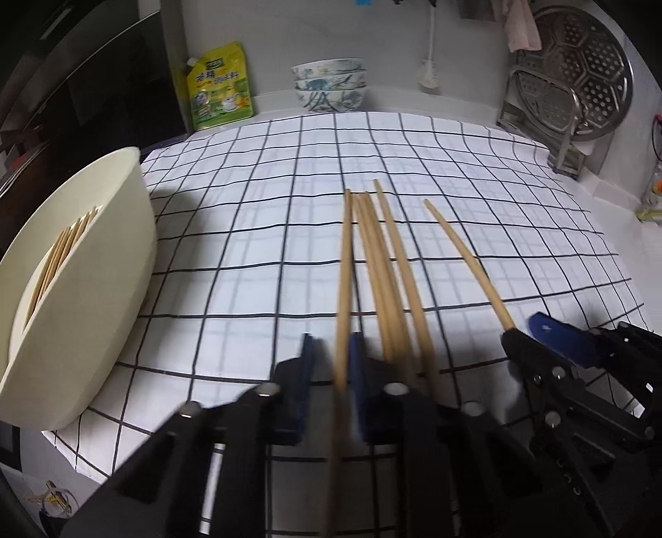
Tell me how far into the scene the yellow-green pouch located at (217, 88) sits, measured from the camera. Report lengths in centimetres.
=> Approx. 35.3 centimetres
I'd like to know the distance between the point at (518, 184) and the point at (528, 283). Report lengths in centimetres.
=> Approx. 16.8 centimetres
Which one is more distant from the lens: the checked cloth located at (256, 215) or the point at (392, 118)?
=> The point at (392, 118)
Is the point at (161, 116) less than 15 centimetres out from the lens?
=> No
